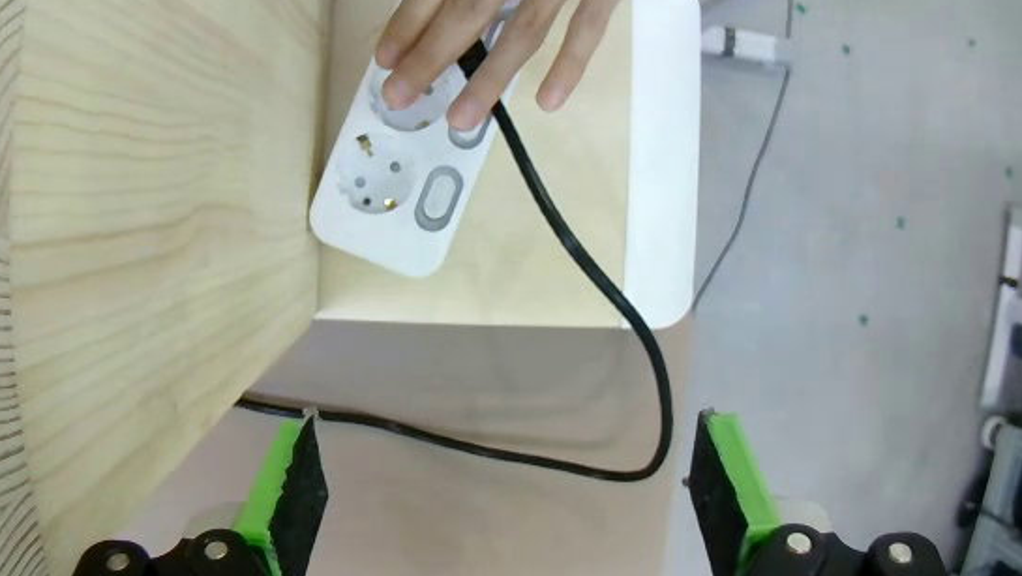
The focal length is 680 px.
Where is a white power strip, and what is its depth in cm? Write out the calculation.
Pixel: (400, 175)
Edges: (339, 134), (472, 187)
Span in the image = √((472 − 339)² + (187 − 134)²) = 143 px
Physical span ≈ 6.8 cm
Distance from the camera = focal length × physical span / span in the image = 680 × 6.8 / 143 = 32.3 cm
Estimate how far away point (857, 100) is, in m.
1.341
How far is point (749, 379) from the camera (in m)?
1.380
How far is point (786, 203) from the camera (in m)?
1.353
